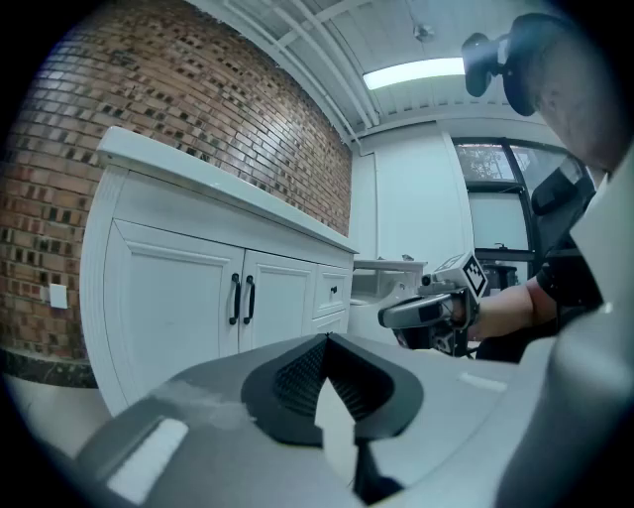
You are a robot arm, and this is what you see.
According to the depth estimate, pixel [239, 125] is 701 millimeters from the camera.
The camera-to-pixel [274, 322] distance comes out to 424 millimeters.
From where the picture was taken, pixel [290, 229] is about 486 millimeters away.
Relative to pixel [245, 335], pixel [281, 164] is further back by 689 millimeters.
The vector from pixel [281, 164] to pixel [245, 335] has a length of 1151 millimeters.
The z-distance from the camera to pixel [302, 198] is 1251 millimeters.
